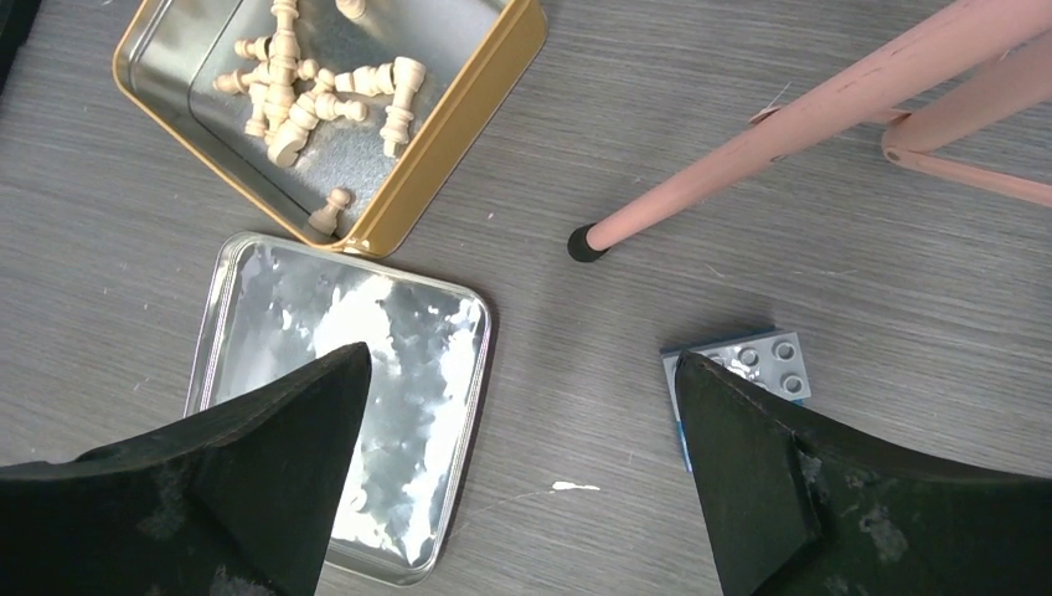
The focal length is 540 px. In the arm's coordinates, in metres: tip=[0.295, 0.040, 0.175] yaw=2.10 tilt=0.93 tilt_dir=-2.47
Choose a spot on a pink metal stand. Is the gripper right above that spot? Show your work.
Pink metal stand: pixel (969, 36)
Going straight down, the gripper lands at: (576, 338)
Error right in the image ~ 0.095 m
Error up in the image ~ 0.065 m
Image right, in the arm's axes = (cos(yaw), sin(yaw)) = (cos(2.10), sin(2.10)) = (-0.505, 0.863)
Image up, in the arm's axes = (-sin(yaw), cos(yaw)) = (-0.863, -0.505)
Move = error right * image right + error up * image up = 0.095 * (-0.505, 0.863) + 0.065 * (-0.863, -0.505) = (-0.104, 0.049) m
Target = tip + move = (0.295, 0.040) + (-0.104, 0.049) = (0.191, 0.089) m
Length of the move = sqrt((-0.104)**2 + 0.049**2) = 0.115 m
Lined up (within 0.02 m)? 0.115 >= 0.02, so no
